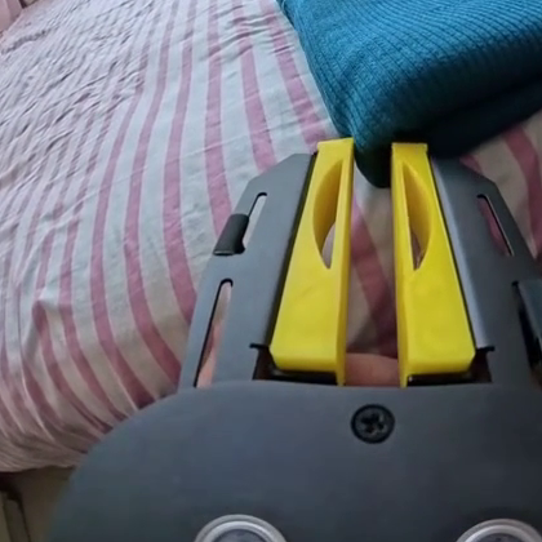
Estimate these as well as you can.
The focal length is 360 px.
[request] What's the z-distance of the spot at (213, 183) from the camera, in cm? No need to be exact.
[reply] The depth is 34 centimetres.
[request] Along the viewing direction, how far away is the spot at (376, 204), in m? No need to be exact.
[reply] Maybe 0.27 metres.
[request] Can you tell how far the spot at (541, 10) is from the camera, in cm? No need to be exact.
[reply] Close to 16 centimetres.
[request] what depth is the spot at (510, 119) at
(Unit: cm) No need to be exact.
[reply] I'd estimate 22 centimetres.
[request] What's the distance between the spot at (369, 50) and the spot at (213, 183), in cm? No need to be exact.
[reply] Close to 19 centimetres.
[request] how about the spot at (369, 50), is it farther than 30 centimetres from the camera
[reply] No
